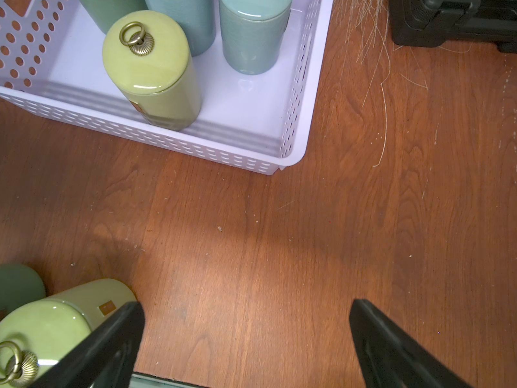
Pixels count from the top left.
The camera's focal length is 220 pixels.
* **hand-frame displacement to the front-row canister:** 8.9 centimeters left, then 9.3 centimeters up, then 15.3 centimeters forward
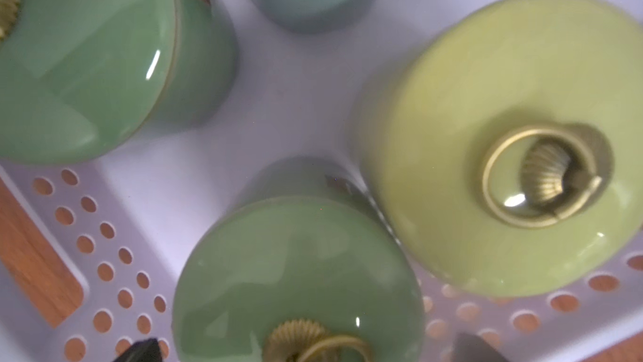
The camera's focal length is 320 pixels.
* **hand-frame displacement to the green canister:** 0.4 centimeters left, then 1.5 centimeters up, then 0.2 centimeters forward
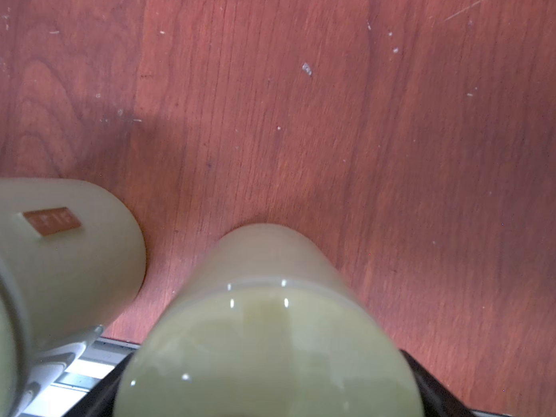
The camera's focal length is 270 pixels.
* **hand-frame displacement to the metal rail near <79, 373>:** 10.9 centimeters left, then 5.6 centimeters down, then 3.7 centimeters forward
